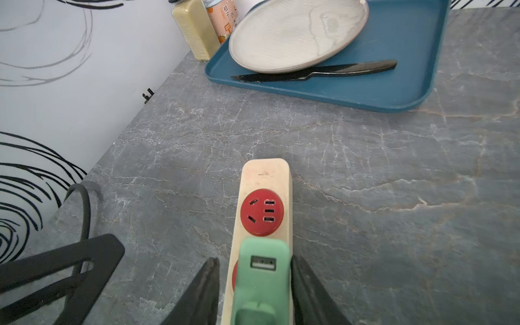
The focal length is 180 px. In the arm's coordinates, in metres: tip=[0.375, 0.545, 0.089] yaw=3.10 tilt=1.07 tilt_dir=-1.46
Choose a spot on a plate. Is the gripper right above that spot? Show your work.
Plate: at (295, 34)
Spot straight below the gripper: (255, 265)
Gap right in the picture: about 0.051 m
Gap up in the picture: about 0.305 m
Picture right, in the arm's axes = (cos(yaw), sin(yaw)) = (cos(3.10), sin(3.10)) = (-0.999, 0.042)
Picture up, in the arm's axes = (-sin(yaw), cos(yaw)) = (-0.042, -0.999)
Move = gap right * picture right + gap up * picture up = 0.051 * (-0.999, 0.042) + 0.305 * (-0.042, -0.999) = (-0.064, -0.303) m
New position = tip + move = (0.375, 0.545) + (-0.064, -0.303) = (0.311, 0.242) m
Distance to move = sqrt((-0.064)^2 + (-0.303)^2) = 0.310 m
Lined up (within 0.02 m)? 0.310 >= 0.02, so no
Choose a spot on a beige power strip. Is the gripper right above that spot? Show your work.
Beige power strip: at (264, 175)
Spot straight below the gripper: (255, 265)
Gap right in the picture: about -0.003 m
Gap up in the picture: about 0.073 m
Picture right, in the arm's axes = (cos(yaw), sin(yaw)) = (cos(3.10), sin(3.10)) = (-0.999, 0.042)
Picture up, in the arm's axes = (-sin(yaw), cos(yaw)) = (-0.042, -0.999)
Move = gap right * picture right + gap up * picture up = -0.003 * (-0.999, 0.042) + 0.073 * (-0.042, -0.999) = (0.000, -0.073) m
New position = tip + move = (0.375, 0.545) + (0.000, -0.073) = (0.375, 0.472) m
Distance to move = sqrt(0.000^2 + (-0.073)^2) = 0.073 m
Lined up (within 0.02 m)? 0.073 >= 0.02, so no
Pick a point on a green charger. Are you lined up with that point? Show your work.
Green charger: at (263, 284)
Spot straight below the gripper: (255, 265)
Gap right in the picture: about 0.005 m
Gap up in the picture: about -0.008 m
Picture right, in the arm's axes = (cos(yaw), sin(yaw)) = (cos(3.10), sin(3.10)) = (-0.999, 0.042)
Picture up, in the arm's axes = (-sin(yaw), cos(yaw)) = (-0.042, -0.999)
Move = gap right * picture right + gap up * picture up = 0.005 * (-0.999, 0.042) + (-0.008) * (-0.042, -0.999) = (-0.005, 0.008) m
New position = tip + move = (0.375, 0.545) + (-0.005, 0.008) = (0.370, 0.553) m
Distance to move = sqrt((-0.005)^2 + 0.008^2) = 0.009 m
Lined up (within 0.02 m)? 0.009 < 0.02, so yes
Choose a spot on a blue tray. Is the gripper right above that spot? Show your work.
Blue tray: at (393, 93)
Spot straight below the gripper: (255, 265)
Gap right in the picture: about 0.139 m
Gap up in the picture: about 0.159 m
Picture right, in the arm's axes = (cos(yaw), sin(yaw)) = (cos(3.10), sin(3.10)) = (-0.999, 0.042)
Picture up, in the arm's axes = (-sin(yaw), cos(yaw)) = (-0.042, -0.999)
Move = gap right * picture right + gap up * picture up = 0.139 * (-0.999, 0.042) + 0.159 * (-0.042, -0.999) = (-0.146, -0.153) m
New position = tip + move = (0.375, 0.545) + (-0.146, -0.153) = (0.229, 0.392) m
Distance to move = sqrt((-0.146)^2 + (-0.153)^2) = 0.211 m
Lined up (within 0.02 m)? 0.211 >= 0.02, so no
